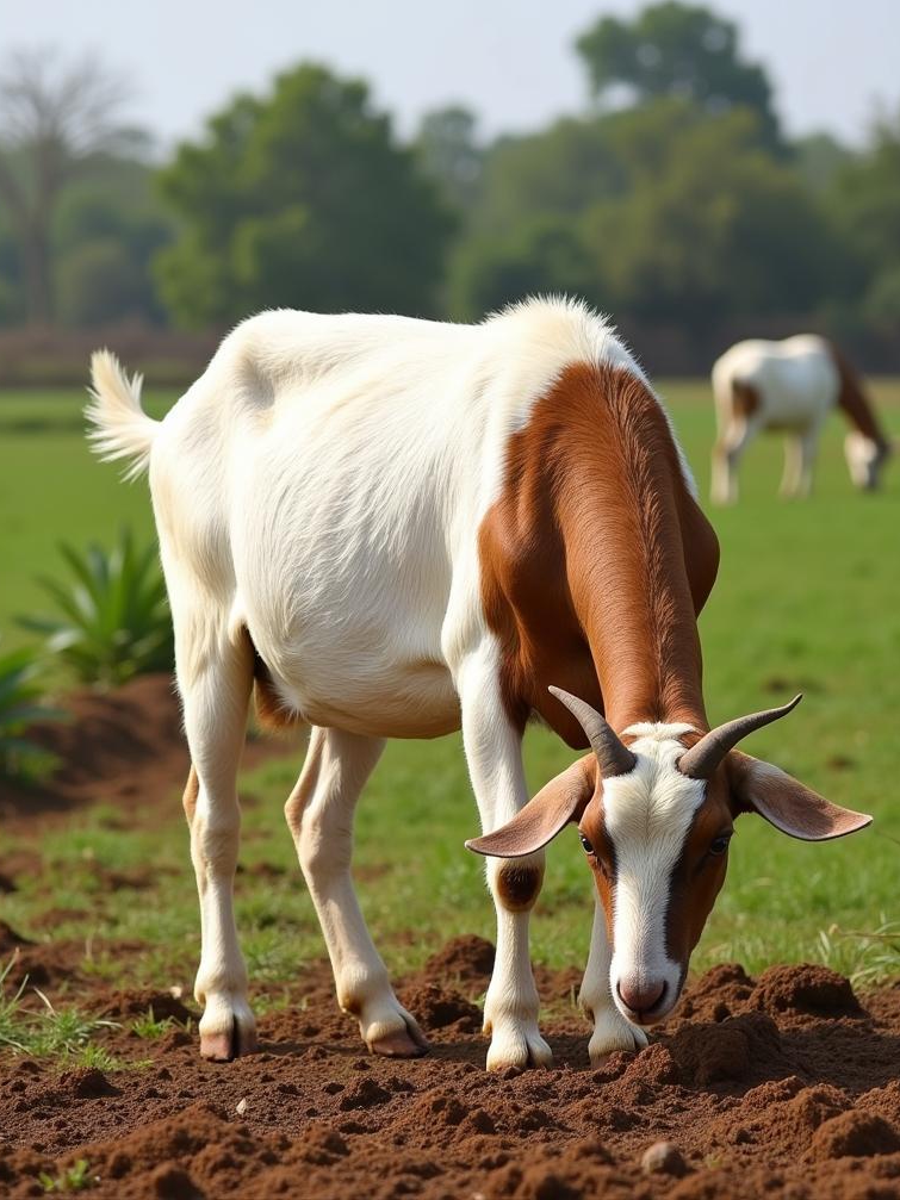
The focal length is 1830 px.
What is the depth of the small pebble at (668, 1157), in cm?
396.1
